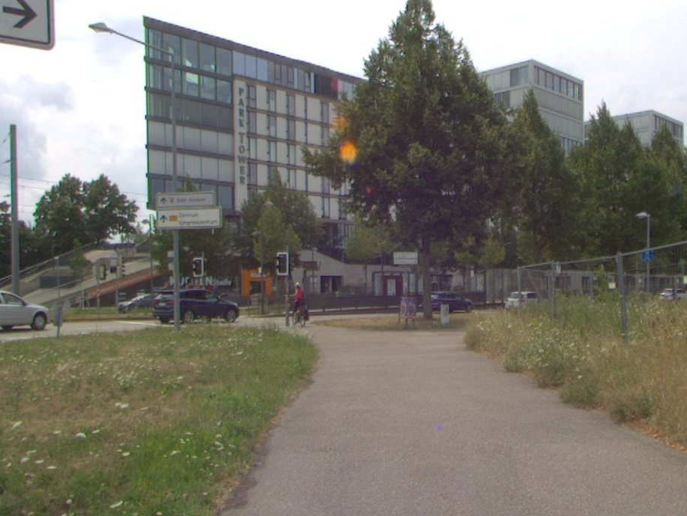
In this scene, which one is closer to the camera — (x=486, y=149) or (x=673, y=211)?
(x=486, y=149)

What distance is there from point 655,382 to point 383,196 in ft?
86.8

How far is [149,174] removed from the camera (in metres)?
79.5

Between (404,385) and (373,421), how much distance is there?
3.08 metres

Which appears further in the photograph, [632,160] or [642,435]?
[632,160]

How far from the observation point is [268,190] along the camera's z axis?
73.3m

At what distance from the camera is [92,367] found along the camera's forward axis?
13674 mm

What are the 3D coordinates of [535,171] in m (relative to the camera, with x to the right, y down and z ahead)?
(10.46, -4.53, 39.62)

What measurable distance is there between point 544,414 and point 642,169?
41.0 metres

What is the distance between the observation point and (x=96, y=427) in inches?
290

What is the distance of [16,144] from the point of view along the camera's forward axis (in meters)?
35.5

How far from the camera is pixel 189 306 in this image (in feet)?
113

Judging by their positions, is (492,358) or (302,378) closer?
(302,378)

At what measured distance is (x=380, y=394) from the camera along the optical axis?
413 inches

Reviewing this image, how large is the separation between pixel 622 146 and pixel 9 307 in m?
37.4

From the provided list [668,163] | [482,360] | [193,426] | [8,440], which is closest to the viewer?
[8,440]

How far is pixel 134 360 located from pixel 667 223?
38.7 m

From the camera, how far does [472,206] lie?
30.6m

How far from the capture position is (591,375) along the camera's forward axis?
30.9ft

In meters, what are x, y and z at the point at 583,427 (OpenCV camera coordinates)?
(2.49, 1.68, 7.35)

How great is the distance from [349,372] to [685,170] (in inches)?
1880

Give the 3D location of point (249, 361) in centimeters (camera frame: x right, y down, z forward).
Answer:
(-175, 189, 1395)

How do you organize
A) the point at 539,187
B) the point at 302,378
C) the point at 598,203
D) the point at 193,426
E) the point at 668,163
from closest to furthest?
the point at 193,426, the point at 302,378, the point at 539,187, the point at 598,203, the point at 668,163
